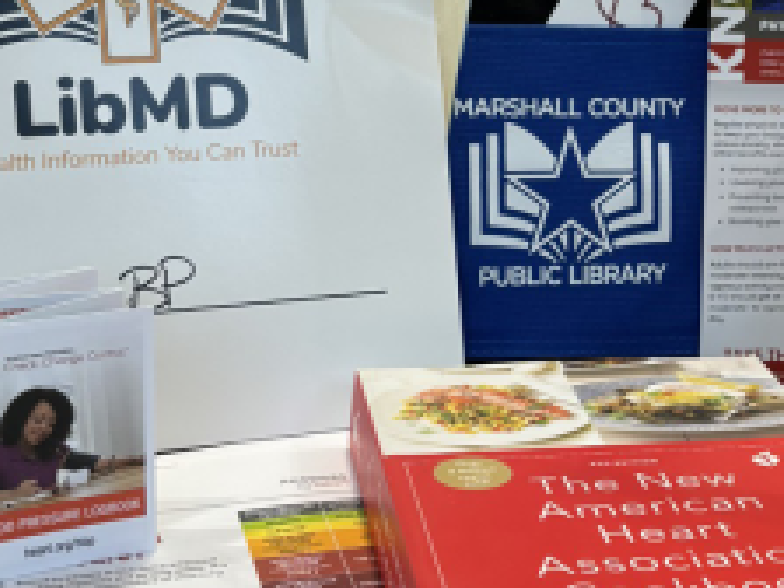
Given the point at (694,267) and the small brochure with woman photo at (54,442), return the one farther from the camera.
The point at (694,267), I'd say.
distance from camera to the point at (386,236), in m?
I'd say 0.914 m.
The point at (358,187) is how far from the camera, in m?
Looks like 0.906 m.
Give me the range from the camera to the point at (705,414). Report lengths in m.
Depth: 0.844 m.
